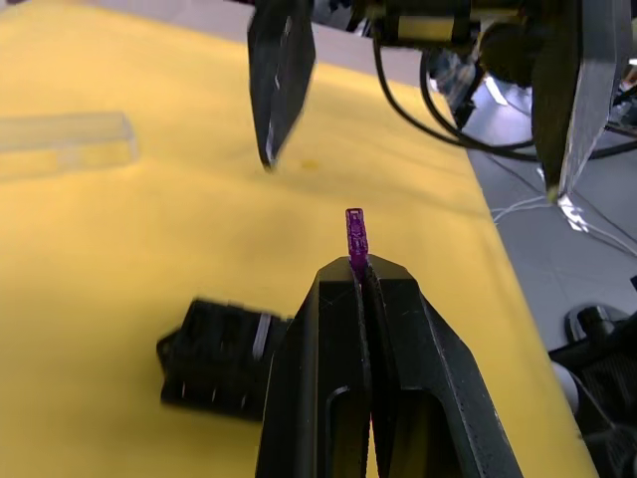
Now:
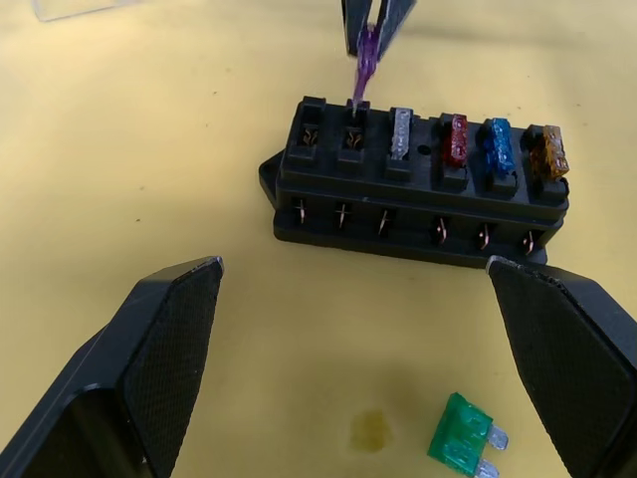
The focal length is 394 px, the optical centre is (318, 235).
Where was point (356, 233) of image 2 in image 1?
[224, 405]
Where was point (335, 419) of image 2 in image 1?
out of view
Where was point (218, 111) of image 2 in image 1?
[132, 282]
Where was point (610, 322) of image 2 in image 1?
on the gripper
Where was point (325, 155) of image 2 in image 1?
[205, 348]
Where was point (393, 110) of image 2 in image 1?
[259, 315]
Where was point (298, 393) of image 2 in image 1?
out of view
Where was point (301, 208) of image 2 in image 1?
[182, 385]
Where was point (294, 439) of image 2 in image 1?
out of view
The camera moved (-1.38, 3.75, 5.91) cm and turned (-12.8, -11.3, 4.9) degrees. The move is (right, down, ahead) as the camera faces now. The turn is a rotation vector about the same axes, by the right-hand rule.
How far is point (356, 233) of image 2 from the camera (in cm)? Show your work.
In image 1: (224, 405)
Lens distortion: small
Corrected for the turn = (224, 405) rotated by (12.8, 11.3, -4.9) degrees = (317, 309)
Shift in y = 309 - 233 = 76 px
Pixels from centre = 309 - 235 = 74 px
Depth = (focal length × move down - pixels from centre × move ahead) / shift = (394 × 3.75 - 74 × 5.91) / 76 = (1477.5 - 437.34) / 76 = 1040.16 / 76 = 13.7 cm
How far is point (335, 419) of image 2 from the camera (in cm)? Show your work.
In image 1: out of view, so can't triangulate
Estimated depth ≈ 10.9 cm
